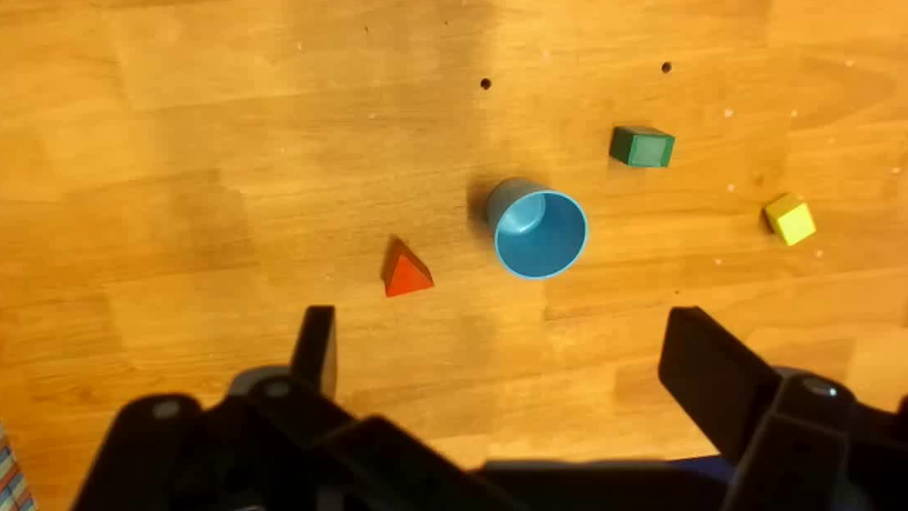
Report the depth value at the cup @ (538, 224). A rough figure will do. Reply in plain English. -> 58 centimetres from the camera.
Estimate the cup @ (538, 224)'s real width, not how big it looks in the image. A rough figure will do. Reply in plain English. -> My estimate is 9 centimetres.
